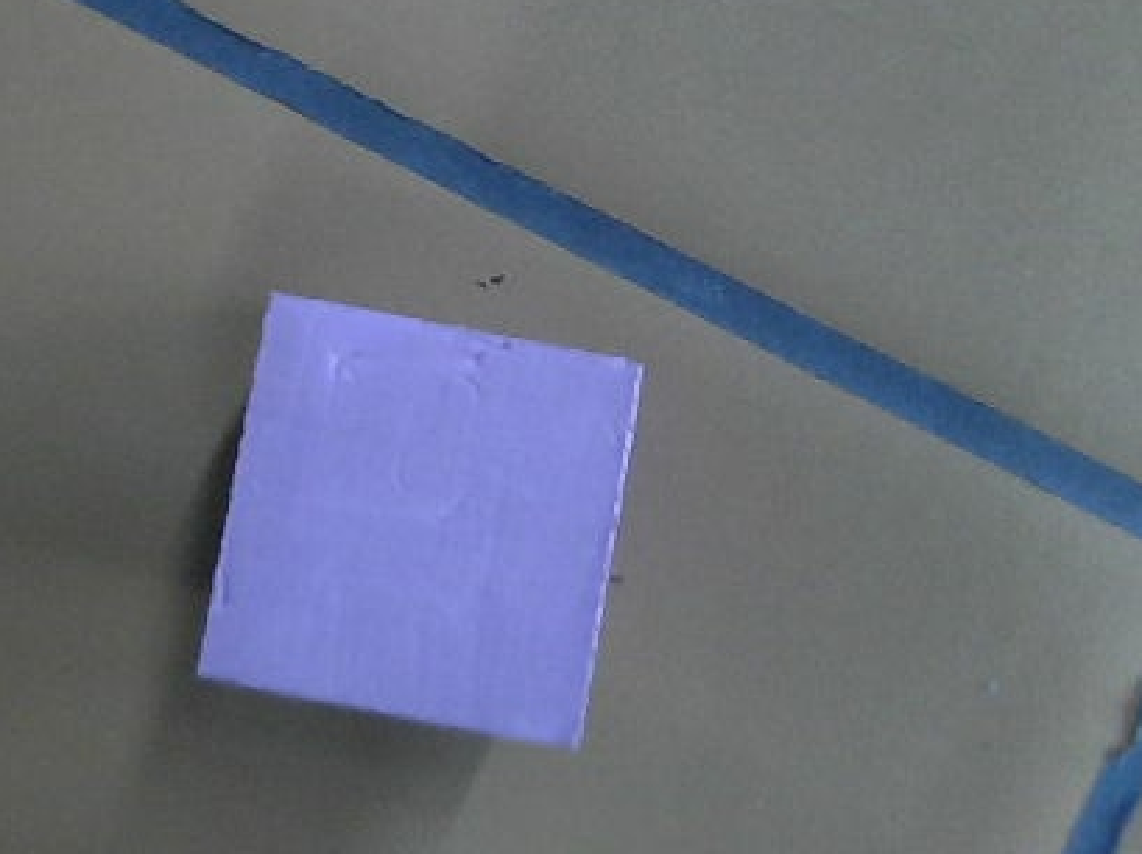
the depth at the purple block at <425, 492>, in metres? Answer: About 0.199 metres.
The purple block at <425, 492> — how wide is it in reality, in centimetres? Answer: About 5.8 centimetres.
